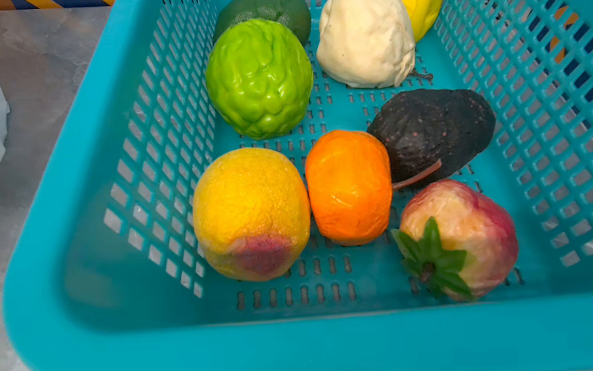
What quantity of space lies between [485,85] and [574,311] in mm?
208

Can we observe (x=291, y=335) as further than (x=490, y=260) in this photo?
No

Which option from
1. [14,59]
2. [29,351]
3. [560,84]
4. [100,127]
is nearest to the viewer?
[29,351]

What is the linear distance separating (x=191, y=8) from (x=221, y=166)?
14.0 cm

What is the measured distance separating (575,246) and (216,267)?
0.19m

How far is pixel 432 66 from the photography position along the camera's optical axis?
301 millimetres

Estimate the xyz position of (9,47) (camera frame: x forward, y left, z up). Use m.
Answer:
(0.335, 0.279, 0.125)

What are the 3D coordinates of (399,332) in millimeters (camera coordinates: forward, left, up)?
(81, -25, -33)

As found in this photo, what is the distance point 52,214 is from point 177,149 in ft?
0.27

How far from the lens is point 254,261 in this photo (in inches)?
6.15

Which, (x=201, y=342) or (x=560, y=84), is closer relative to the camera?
(x=201, y=342)

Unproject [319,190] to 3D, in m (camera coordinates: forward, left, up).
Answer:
(0.170, -0.011, -0.003)

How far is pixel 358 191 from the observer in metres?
0.17

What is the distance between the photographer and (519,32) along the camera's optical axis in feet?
0.74

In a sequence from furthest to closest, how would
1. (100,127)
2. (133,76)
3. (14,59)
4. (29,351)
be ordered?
(14,59), (133,76), (100,127), (29,351)

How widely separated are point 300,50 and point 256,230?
12.4 centimetres

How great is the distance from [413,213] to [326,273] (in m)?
0.06

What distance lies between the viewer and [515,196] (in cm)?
22.4

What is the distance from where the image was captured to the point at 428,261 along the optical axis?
6.48 inches

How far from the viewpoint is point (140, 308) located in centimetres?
12.4

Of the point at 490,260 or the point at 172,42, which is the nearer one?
the point at 490,260

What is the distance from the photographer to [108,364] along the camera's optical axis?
0.08 meters

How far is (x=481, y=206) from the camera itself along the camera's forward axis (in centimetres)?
16.5
